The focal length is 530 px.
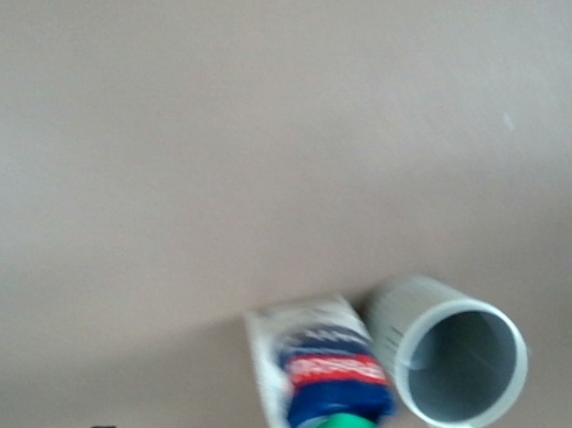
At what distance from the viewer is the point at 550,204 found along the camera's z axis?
0.419m

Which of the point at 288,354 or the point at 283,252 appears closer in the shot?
the point at 288,354

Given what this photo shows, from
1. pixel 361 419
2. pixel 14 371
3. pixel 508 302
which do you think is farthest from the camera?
pixel 508 302

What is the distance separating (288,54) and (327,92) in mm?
39

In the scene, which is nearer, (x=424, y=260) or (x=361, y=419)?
(x=361, y=419)

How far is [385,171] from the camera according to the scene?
1.323ft

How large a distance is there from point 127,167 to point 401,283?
0.721ft

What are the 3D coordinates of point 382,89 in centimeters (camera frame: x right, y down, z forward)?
(7.2, -9.1, 39.8)

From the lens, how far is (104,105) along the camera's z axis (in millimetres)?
379

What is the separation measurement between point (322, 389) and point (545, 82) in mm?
314

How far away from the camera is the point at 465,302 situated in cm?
32.6

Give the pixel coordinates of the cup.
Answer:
(459, 365)

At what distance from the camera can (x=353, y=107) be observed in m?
0.397

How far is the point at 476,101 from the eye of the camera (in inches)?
16.00

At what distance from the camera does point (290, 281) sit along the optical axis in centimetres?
40.2

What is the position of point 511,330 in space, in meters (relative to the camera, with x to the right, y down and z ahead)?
(0.143, 0.074, 0.325)

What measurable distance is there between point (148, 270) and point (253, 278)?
0.077 meters

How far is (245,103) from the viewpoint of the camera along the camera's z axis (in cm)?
38.9
